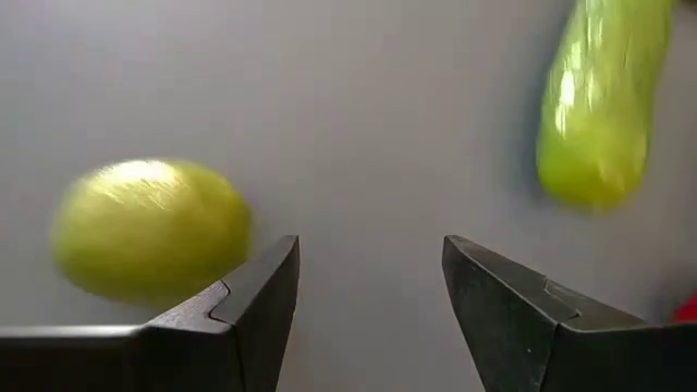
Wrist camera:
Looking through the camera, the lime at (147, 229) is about 10.1 centimeters away.
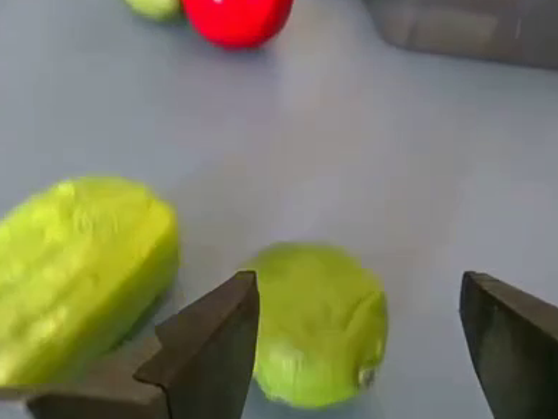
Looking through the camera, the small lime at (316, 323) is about 12.5 centimeters away.
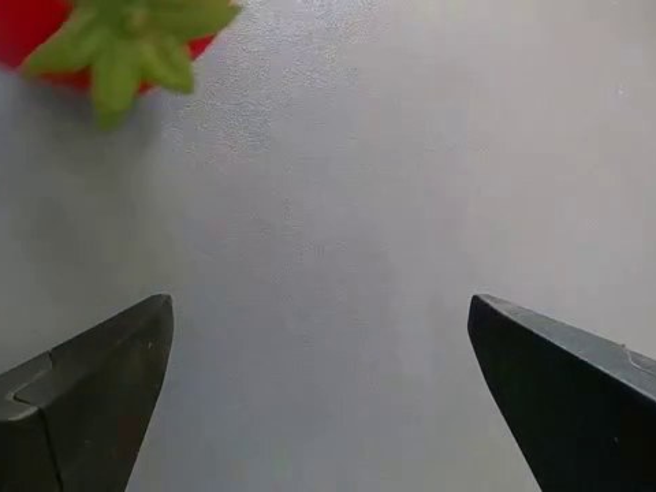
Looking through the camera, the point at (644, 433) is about 6.6 centimeters away.
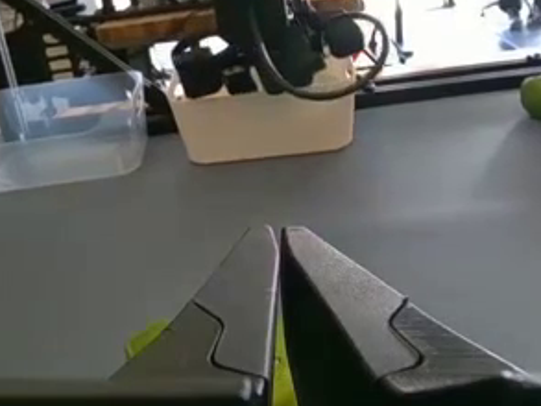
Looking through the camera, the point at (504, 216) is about 47.1 centimeters away.
